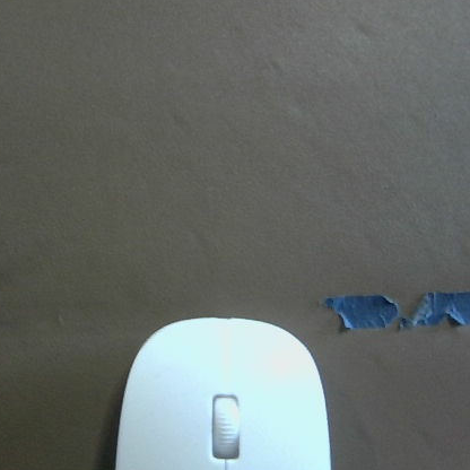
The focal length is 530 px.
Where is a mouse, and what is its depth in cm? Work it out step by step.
Position in the image: (224, 418)
Edges: (122, 403), (324, 403)
Size in the image = 324 - 122 = 202 px
Real size: about 5.3 cm
Depth = focal length * real size / size in the image = 530 * 5.3 / 202 = 13.9 cm
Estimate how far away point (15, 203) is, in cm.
16.4
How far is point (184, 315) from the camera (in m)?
0.160
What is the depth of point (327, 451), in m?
0.135
